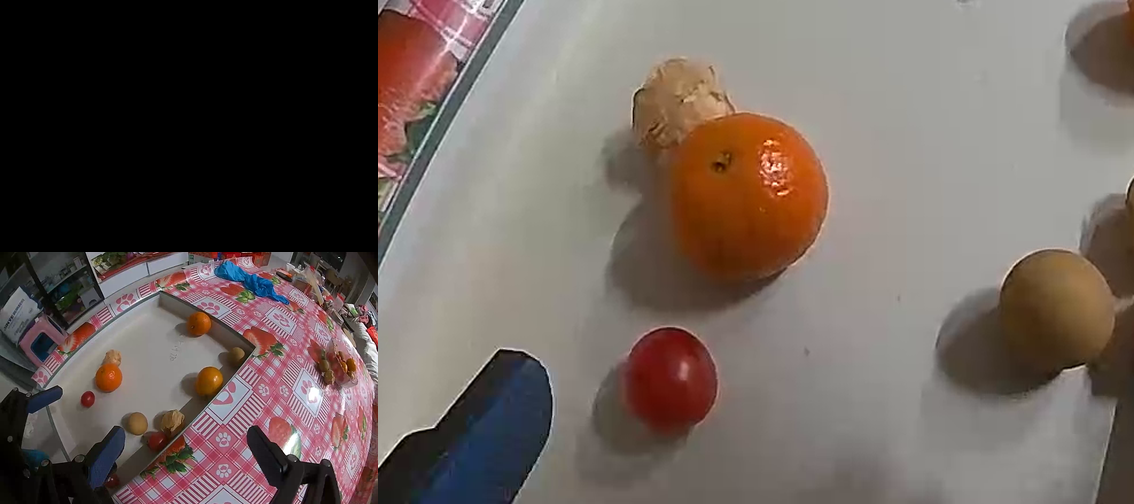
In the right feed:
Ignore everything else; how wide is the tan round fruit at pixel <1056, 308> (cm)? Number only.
2.7
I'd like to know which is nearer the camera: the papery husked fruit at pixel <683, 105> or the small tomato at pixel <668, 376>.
small tomato
